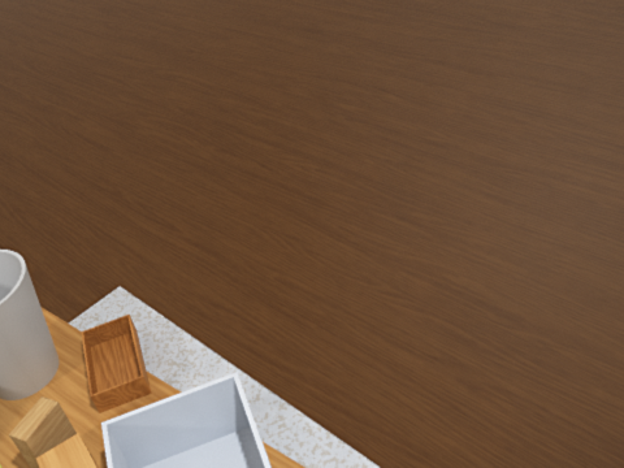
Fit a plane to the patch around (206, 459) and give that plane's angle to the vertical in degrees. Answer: 90
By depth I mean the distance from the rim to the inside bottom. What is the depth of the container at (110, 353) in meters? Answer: 0.018
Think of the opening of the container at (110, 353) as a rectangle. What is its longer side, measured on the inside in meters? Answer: 0.075
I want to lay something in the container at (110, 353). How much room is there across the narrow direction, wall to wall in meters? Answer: 0.040
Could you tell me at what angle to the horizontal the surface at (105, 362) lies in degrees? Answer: 0
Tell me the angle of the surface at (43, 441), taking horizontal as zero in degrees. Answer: 90
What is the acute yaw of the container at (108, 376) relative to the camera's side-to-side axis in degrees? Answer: 71
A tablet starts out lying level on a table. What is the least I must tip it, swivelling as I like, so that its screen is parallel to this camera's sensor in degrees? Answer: 52
